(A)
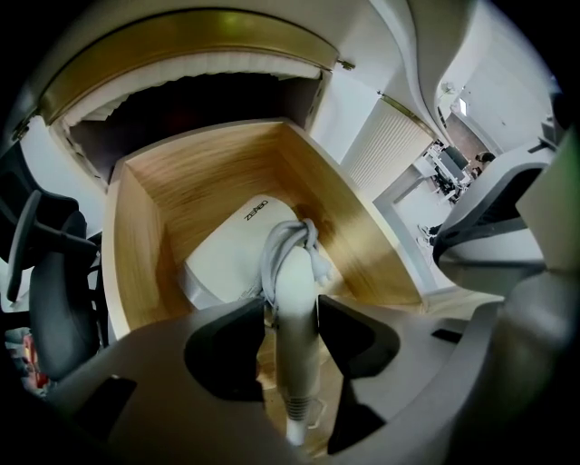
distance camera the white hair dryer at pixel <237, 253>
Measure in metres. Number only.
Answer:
0.10
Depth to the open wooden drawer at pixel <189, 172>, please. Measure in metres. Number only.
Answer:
0.14
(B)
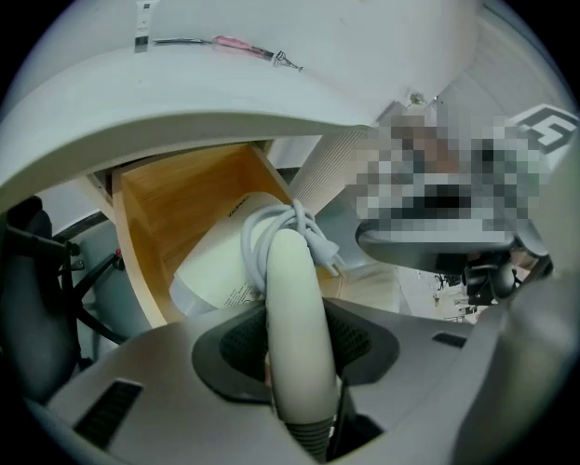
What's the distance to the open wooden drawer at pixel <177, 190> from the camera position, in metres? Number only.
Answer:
0.19
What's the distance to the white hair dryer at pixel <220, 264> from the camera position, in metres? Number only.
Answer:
0.09
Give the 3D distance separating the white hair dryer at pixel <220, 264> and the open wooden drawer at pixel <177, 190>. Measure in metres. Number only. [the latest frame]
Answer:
0.19
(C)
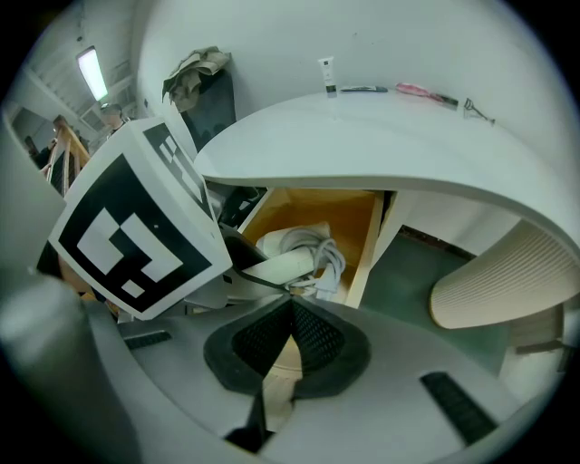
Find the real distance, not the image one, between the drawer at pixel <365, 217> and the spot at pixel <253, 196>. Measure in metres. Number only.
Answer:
0.59
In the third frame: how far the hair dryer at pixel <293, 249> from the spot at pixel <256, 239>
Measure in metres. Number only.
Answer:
0.12
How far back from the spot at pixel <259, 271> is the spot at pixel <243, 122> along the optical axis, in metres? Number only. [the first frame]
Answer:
0.04
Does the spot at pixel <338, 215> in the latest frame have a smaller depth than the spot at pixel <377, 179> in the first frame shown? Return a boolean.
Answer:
true
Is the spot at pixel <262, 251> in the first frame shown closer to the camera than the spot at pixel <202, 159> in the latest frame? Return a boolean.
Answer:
true
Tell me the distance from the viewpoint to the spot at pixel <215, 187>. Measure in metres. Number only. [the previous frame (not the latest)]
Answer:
0.24
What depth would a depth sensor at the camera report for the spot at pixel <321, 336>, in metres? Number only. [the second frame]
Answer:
0.06
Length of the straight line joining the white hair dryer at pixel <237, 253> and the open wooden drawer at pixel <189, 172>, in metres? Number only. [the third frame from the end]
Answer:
0.14
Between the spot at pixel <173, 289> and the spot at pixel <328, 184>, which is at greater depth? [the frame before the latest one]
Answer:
spot at pixel <328, 184>
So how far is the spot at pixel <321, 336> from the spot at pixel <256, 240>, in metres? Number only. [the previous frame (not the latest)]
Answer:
0.07
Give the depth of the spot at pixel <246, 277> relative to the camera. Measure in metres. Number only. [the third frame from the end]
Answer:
0.09
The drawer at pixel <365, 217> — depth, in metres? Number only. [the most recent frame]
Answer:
0.25
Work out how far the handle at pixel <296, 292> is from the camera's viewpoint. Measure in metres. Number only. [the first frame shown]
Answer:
0.08
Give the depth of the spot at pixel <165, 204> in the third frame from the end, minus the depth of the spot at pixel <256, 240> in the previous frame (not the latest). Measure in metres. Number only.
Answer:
0.04
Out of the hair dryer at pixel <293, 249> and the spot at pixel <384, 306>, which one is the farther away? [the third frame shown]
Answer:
spot at pixel <384, 306>
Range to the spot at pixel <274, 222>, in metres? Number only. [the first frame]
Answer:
0.11
